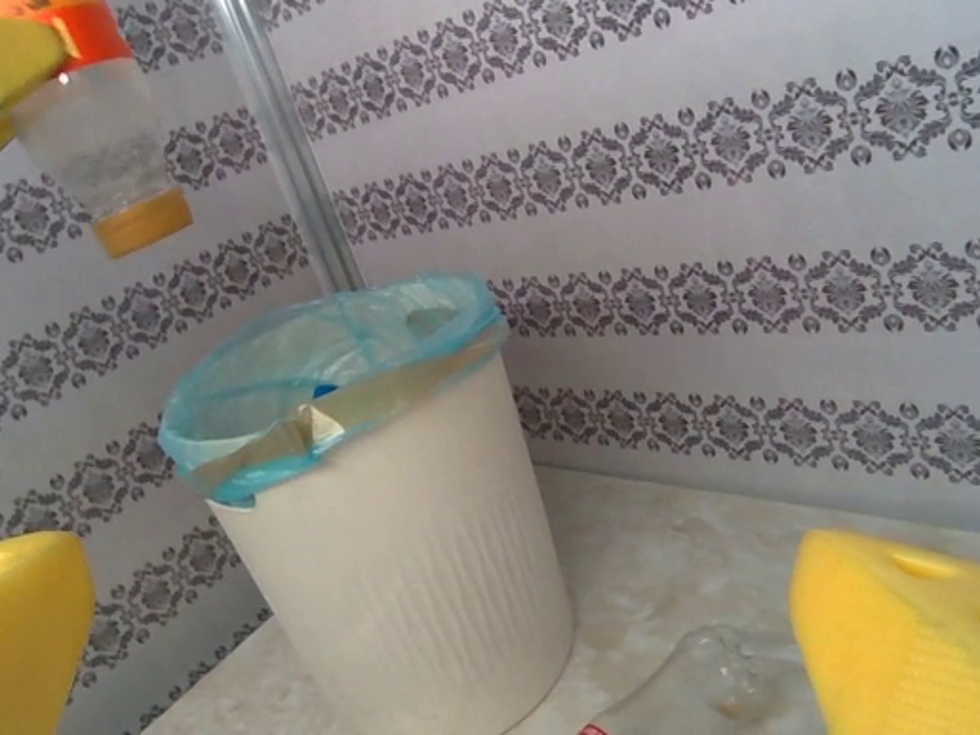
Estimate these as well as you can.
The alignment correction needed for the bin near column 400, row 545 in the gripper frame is 2.4 cm to the left and 29.0 cm down.
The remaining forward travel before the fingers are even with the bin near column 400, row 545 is 29.5 cm.
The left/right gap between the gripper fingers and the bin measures 2.4 cm to the left.
